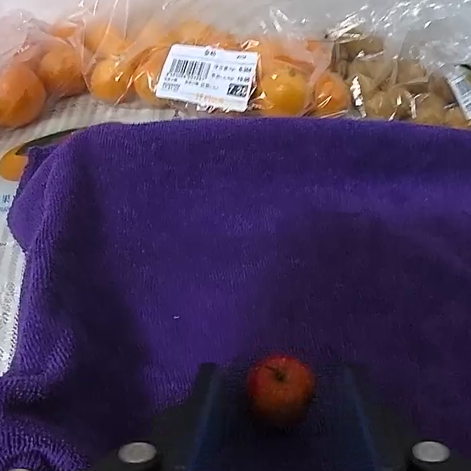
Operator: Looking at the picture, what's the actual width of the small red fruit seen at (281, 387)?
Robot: around 2 centimeters
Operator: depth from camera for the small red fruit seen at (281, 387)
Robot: around 12 centimeters
